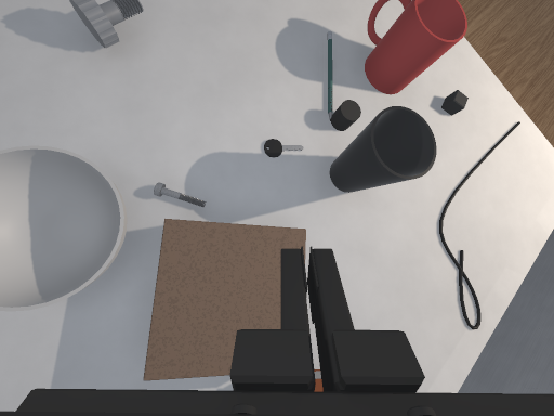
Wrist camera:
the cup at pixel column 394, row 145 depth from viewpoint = 28.0 centimetres
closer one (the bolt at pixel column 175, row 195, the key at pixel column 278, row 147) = the bolt
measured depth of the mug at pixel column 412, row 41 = 29.3 centimetres
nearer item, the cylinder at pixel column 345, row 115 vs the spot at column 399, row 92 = the cylinder at pixel column 345, row 115
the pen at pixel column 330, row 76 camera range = 34.7 centimetres
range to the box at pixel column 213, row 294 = 22.2 centimetres
